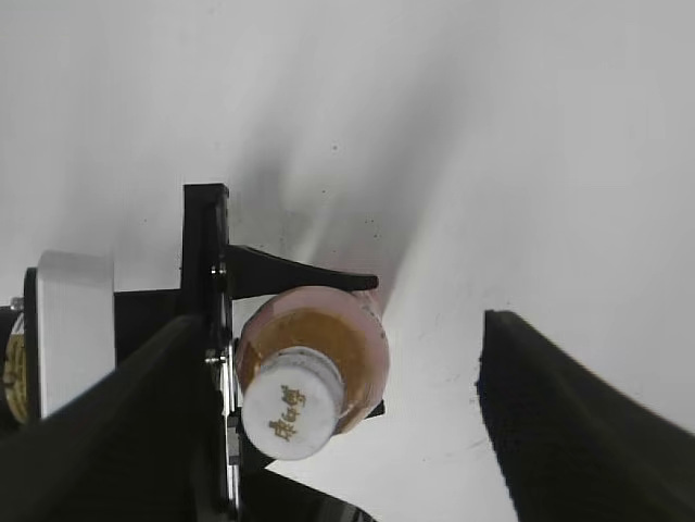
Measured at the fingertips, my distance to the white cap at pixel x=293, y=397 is 44 mm.
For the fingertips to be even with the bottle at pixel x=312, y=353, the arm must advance 43 mm.
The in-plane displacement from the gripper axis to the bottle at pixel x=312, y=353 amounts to 10 mm left and 32 mm down.
